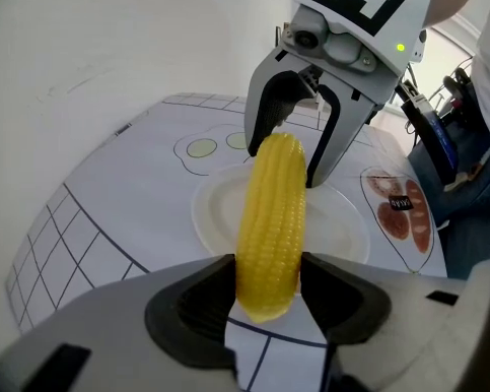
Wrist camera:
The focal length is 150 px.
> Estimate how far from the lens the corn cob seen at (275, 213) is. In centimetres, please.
It's about 10.0 centimetres away.
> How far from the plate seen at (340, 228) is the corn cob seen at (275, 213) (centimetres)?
approx 8.5 centimetres
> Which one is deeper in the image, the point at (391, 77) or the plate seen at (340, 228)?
The plate seen at (340, 228).
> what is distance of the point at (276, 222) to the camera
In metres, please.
0.098 metres from the camera.
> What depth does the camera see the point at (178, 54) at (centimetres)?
32.4 centimetres, roughly.
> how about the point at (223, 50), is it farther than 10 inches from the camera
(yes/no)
Yes.
